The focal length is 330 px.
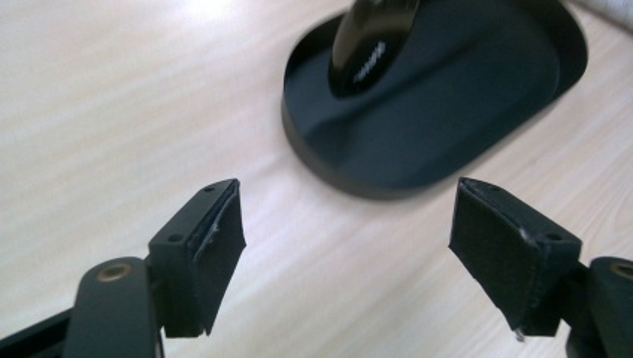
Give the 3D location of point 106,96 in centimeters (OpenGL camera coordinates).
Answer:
(-15.2, 6.0, -23.3)

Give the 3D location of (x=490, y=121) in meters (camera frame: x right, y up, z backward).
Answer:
(0.149, 0.050, -0.277)

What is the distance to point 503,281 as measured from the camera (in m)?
0.079

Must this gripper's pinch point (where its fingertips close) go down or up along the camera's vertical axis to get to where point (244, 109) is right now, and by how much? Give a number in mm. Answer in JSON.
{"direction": "up", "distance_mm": 60}

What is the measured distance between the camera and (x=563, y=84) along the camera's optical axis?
0.289 meters

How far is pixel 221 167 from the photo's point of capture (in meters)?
0.227

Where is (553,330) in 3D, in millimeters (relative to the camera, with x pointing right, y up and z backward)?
(53, -34, -72)

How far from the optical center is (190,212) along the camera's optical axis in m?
0.078

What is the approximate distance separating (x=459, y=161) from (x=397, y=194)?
7.4cm

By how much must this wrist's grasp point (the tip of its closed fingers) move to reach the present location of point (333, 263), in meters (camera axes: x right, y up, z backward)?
(0.002, -0.049, -0.103)

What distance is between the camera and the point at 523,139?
0.277m

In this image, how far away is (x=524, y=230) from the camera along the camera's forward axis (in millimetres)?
72

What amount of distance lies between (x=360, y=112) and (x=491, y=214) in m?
0.188

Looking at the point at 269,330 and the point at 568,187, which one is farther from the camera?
the point at 568,187

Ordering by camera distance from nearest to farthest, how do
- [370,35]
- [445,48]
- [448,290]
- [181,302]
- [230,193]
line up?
1. [181,302]
2. [230,193]
3. [370,35]
4. [448,290]
5. [445,48]

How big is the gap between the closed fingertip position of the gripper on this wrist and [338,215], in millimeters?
116

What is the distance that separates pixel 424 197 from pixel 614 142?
0.201 metres

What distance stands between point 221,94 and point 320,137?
0.082m

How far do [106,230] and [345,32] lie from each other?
0.621ft

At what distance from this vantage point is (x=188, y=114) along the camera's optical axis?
0.780ft

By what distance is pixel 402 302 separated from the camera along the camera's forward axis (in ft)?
0.704

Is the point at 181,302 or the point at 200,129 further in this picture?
the point at 200,129

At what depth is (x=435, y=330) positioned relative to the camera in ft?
0.694

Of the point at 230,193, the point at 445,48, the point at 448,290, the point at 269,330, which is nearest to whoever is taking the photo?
the point at 230,193

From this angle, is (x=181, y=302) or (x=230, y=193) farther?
(x=230, y=193)

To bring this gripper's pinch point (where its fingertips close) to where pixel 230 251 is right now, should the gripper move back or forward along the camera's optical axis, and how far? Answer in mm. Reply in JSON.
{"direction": "back", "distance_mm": 24}

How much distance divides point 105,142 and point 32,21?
120 millimetres
